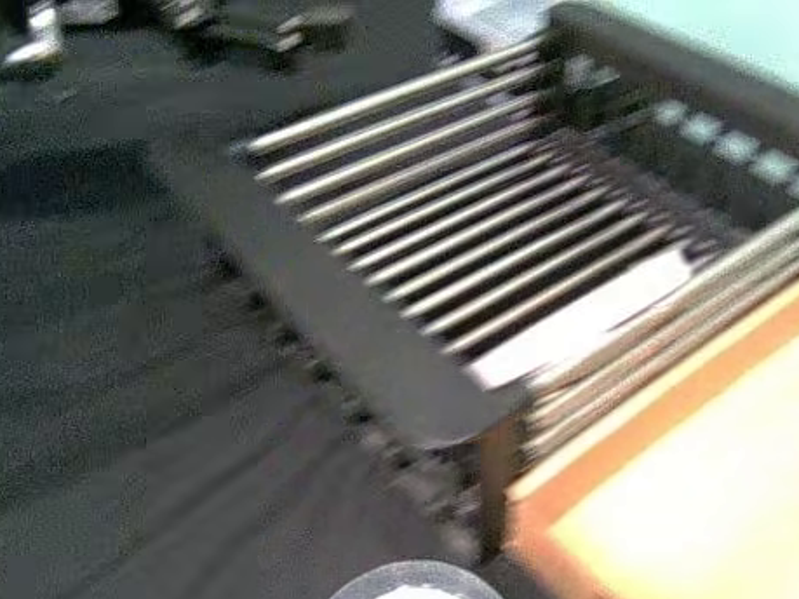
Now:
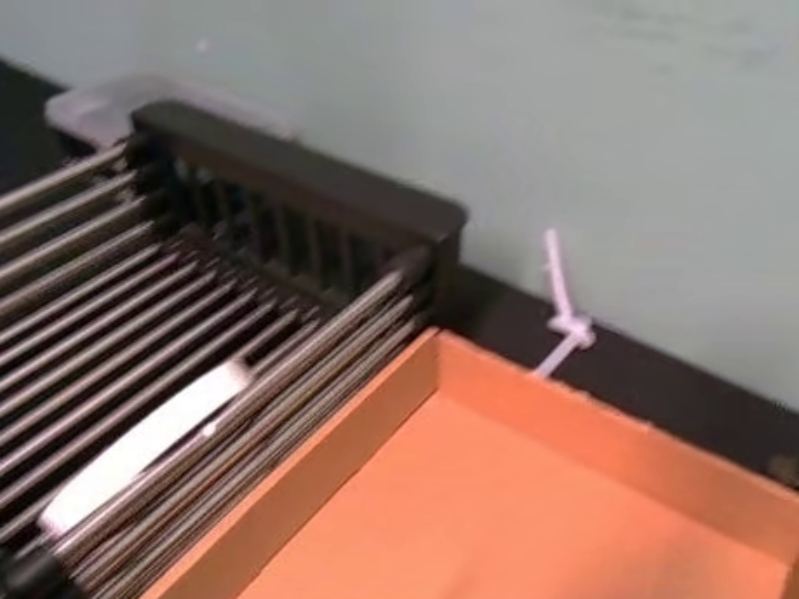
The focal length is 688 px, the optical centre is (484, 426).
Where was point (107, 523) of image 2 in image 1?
[569, 373]
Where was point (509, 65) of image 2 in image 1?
out of view
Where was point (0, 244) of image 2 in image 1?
[423, 117]
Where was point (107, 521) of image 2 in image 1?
[570, 371]
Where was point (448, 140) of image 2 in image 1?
out of view
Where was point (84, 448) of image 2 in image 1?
[471, 314]
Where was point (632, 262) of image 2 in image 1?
out of view
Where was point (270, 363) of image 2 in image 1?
[642, 270]
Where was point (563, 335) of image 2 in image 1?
out of view
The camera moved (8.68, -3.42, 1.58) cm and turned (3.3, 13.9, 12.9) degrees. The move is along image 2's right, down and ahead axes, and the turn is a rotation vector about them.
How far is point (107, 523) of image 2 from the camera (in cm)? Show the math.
In image 1: (569, 373)
Lens distortion: small
Corrected for the turn = (569, 373) rotated by (-3.3, -13.9, -12.9) degrees = (393, 414)
Parallax in x = 393 - 107 = 286 px
Pixels from centre = 393 - 484 = -91 px
Depth = (focal length * move right - pixels from centre * move ahead) / parallax = (688 * 8.68 - (-91) * 1.58) / 286 = (5971.84 - (-143.78)) / 286 = 6115.62 / 286 = 21.4 cm
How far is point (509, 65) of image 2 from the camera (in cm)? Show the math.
In image 1: out of view, so can't triangulate
Depth by eye: about 34.9 cm
